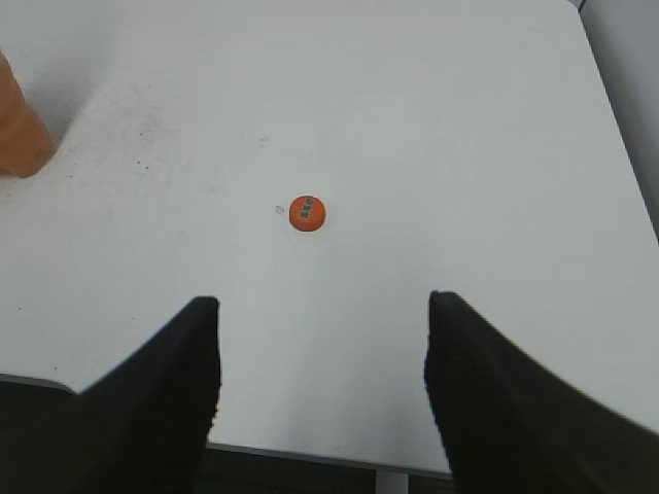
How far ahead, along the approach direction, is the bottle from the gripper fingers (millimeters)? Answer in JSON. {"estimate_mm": 303}
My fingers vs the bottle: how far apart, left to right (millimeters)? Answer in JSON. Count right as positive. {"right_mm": -233}
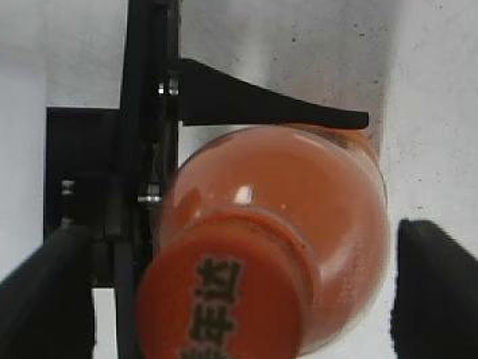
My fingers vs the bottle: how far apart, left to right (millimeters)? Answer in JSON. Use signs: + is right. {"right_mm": 3}
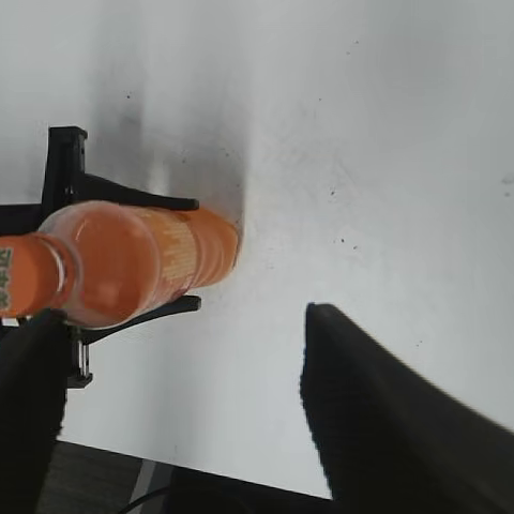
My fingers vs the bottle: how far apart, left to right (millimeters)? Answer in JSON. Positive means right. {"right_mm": -31}
